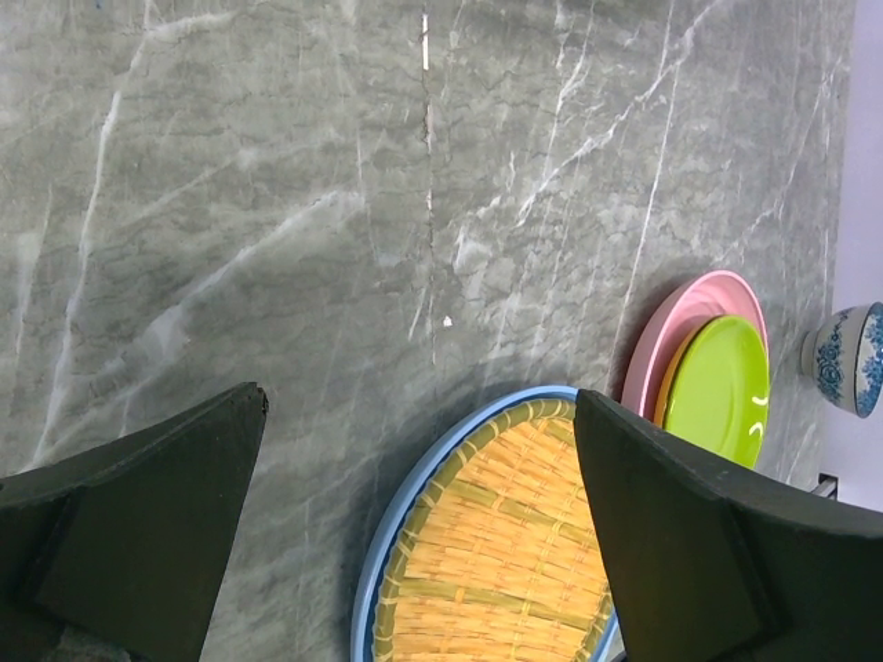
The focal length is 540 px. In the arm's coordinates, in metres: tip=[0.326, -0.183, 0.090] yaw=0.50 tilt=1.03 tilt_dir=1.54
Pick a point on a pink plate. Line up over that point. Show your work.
Pink plate: at (719, 293)
Spot straight below the gripper: (295, 371)
Gap right in the image: about 0.323 m
Gap up in the image: about 0.038 m
Image right, in the arm's axes = (cos(yaw), sin(yaw)) = (cos(0.50), sin(0.50)) = (0.878, 0.479)
Image up, in the arm's axes = (-sin(yaw), cos(yaw)) = (-0.479, 0.878)
Move = gap right * image right + gap up * image up = 0.323 * (0.878, 0.479) + 0.038 * (-0.479, 0.878) = (0.265, 0.188) m
Target = tip + move = (0.326, -0.183) + (0.265, 0.188) = (0.591, 0.005) m
Distance to move = sqrt(0.265^2 + 0.188^2) = 0.325 m
Lined up before moving (within 0.02 m)? 0.325 >= 0.02, so no
